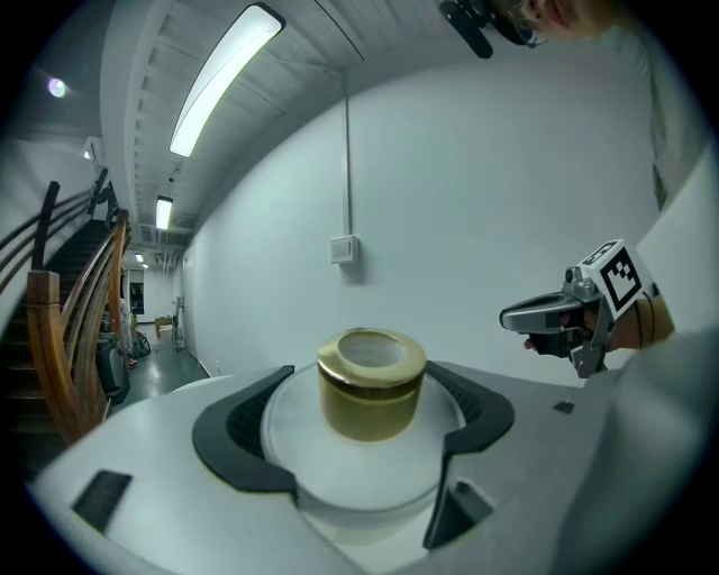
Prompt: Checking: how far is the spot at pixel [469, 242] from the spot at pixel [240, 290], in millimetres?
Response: ~1279 millimetres

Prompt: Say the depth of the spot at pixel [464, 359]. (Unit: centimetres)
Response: ~39.3 centimetres

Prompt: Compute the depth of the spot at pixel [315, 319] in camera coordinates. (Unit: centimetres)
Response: ~65.8 centimetres

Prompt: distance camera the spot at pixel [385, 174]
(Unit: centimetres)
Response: ~51.1 centimetres

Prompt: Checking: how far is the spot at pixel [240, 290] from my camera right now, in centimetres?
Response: ~102.5 centimetres

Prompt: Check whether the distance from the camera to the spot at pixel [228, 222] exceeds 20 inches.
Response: yes

